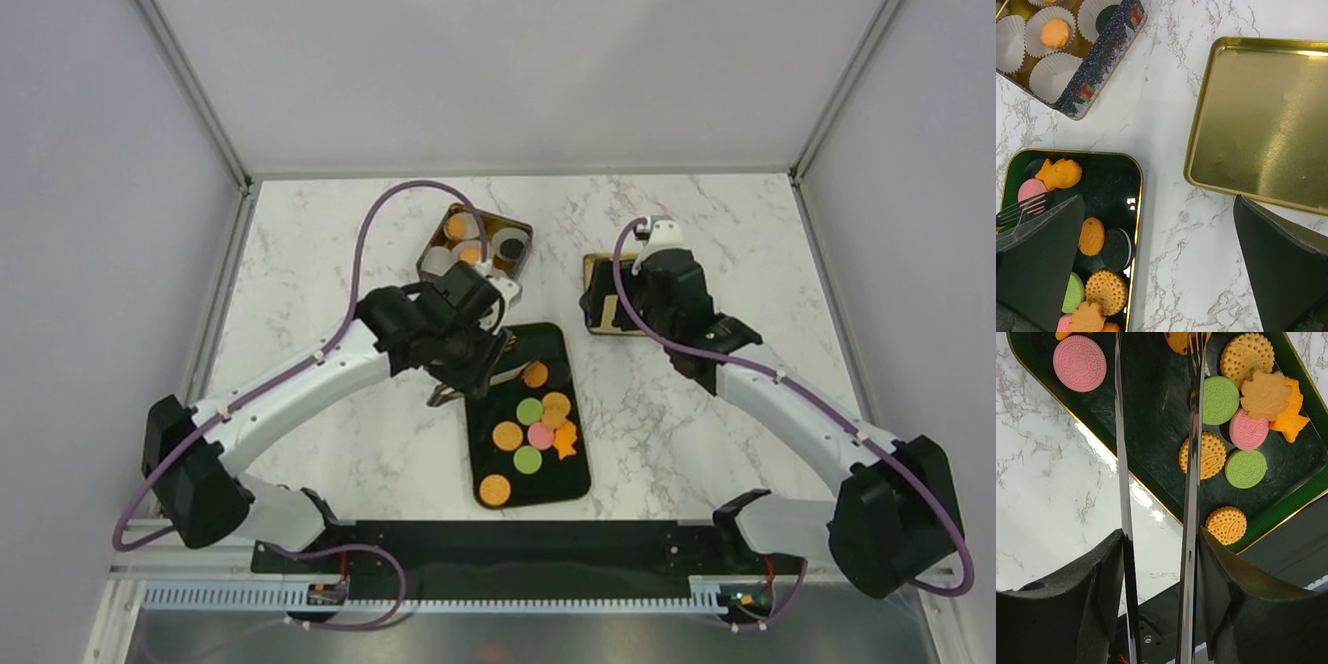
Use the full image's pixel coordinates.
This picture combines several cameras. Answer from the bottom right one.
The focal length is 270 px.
sideways move needed to align with the pink cookie near (1079, 363)? (Unit: m) Just the number. Count left as positive.
Answer:
0.069
How much more must the gripper move forward for its fingers to be level with the cookies near (1221, 400)? (Unit: m) Just the number.
Answer:
0.145
how far ahead of the gripper tips is the pink cookie near (1079, 363) along its axis
(Unit: m) Just the number.
Answer:
0.156
